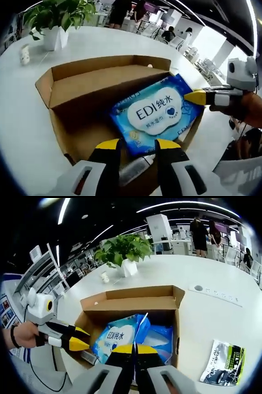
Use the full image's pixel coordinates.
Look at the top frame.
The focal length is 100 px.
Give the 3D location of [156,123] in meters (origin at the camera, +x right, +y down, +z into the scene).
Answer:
(0.044, 0.044, 0.156)

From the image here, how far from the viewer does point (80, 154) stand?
12.5 cm

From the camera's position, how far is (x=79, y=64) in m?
0.222

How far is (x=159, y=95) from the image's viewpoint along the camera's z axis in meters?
0.175

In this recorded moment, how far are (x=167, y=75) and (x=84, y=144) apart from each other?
0.270m

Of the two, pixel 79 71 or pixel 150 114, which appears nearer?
pixel 150 114

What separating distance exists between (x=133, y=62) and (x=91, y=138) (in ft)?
0.956

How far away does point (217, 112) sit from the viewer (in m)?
0.407

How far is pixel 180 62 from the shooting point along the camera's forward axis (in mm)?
666

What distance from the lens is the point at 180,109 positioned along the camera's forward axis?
16.3cm

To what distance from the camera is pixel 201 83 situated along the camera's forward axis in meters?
0.573

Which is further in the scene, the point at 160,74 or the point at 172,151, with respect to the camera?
the point at 160,74

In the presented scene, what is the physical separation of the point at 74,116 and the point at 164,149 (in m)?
0.145

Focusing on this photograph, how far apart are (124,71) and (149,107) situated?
123 mm

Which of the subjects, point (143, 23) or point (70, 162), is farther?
point (143, 23)

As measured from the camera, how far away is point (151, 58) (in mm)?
297

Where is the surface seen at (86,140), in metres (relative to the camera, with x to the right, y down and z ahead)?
(-0.088, 0.081, 0.155)
